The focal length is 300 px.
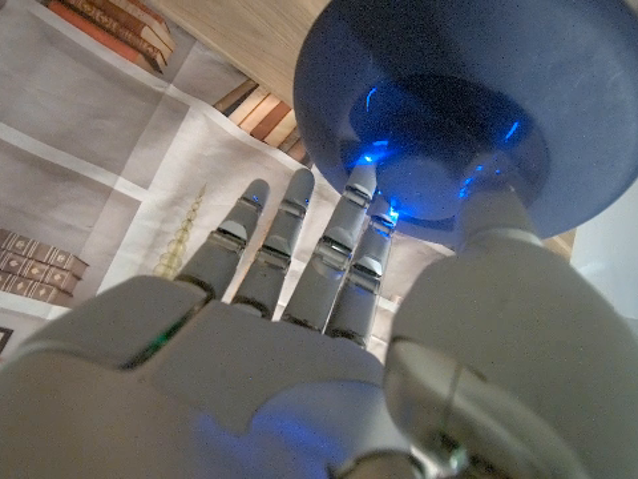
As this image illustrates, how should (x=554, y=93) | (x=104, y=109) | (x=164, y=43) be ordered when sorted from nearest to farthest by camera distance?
(x=554, y=93) → (x=104, y=109) → (x=164, y=43)

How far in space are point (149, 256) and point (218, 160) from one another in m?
0.166

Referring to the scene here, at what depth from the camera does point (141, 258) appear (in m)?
0.410

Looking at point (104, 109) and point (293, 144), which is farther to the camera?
point (293, 144)

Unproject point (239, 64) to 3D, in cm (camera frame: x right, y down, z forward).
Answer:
(-12.4, -25.3, 47.8)

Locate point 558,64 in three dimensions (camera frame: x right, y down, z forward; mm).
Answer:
(72, -48, 91)

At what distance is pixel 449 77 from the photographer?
0.337 feet

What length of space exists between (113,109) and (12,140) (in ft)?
0.373

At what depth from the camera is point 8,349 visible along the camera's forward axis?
0.341 meters

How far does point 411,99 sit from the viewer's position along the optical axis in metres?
0.112

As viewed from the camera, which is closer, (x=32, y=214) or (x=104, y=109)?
(x=32, y=214)

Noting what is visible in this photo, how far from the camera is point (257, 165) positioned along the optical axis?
49.7 cm

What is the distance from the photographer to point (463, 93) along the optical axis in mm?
105

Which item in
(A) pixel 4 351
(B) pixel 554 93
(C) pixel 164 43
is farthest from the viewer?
(C) pixel 164 43

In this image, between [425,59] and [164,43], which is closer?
[425,59]

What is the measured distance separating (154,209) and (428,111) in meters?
0.414

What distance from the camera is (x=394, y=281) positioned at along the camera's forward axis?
0.579 meters

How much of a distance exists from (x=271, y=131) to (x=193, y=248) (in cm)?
22.5

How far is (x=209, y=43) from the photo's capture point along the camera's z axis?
461mm

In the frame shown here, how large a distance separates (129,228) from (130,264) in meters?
0.045

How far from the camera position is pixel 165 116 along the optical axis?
435mm

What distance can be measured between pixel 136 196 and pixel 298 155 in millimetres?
258

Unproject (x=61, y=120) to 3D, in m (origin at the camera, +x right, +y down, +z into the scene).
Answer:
(-0.328, -0.140, 0.388)
